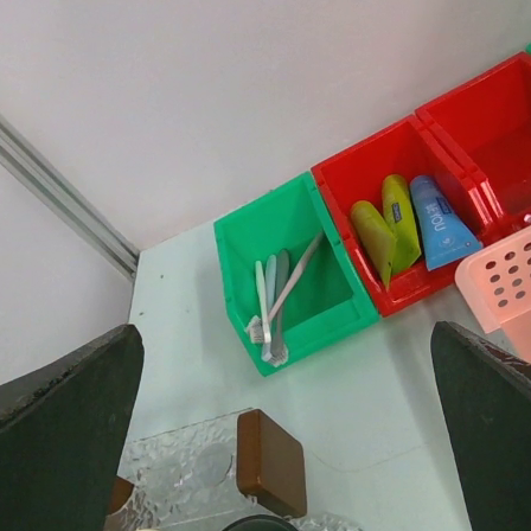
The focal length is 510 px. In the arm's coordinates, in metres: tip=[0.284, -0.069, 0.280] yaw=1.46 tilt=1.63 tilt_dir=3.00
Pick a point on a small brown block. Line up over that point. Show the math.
Small brown block: pixel (270, 450)
Going straight down, the gripper lands: below the picture
Offset right in the picture ≈ -0.122 m
Offset up in the picture ≈ 0.079 m
Picture right, in the arm's axes = (cos(yaw), sin(yaw)) = (cos(1.46), sin(1.46)) = (0.111, 0.994)
Picture up, in the arm's axes = (-sin(yaw), cos(yaw)) = (-0.994, 0.111)
Move = offset right × picture right + offset up × picture up = -0.122 × (0.111, 0.994) + 0.079 × (-0.994, 0.111) = (-0.092, -0.112) m
New position = tip + move = (0.284, -0.069) + (-0.092, -0.112) = (0.192, -0.181) m
Length of the move = √((-0.092)² + (-0.112)²) = 0.145 m
Lined up before the move (within 0.02 m)? 0.145 ≥ 0.02, so no
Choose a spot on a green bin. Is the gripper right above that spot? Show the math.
Green bin: pixel (277, 223)
Going straight down, the gripper lands: below the picture
Offset right in the picture ≈ -0.123 m
Offset up in the picture ≈ 0.348 m
Picture right, in the arm's axes = (cos(yaw), sin(yaw)) = (cos(1.46), sin(1.46)) = (0.111, 0.994)
Picture up, in the arm's axes = (-sin(yaw), cos(yaw)) = (-0.994, 0.111)
Move = offset right × picture right + offset up × picture up = -0.123 × (0.111, 0.994) + 0.348 × (-0.994, 0.111) = (-0.360, -0.084) m
New position = tip + move = (0.284, -0.069) + (-0.360, -0.084) = (-0.076, -0.153) m
Length of the move = √((-0.360)² + (-0.084)²) = 0.370 m
Lined up (within 0.02 m)? 0.370 ≥ 0.02, so no
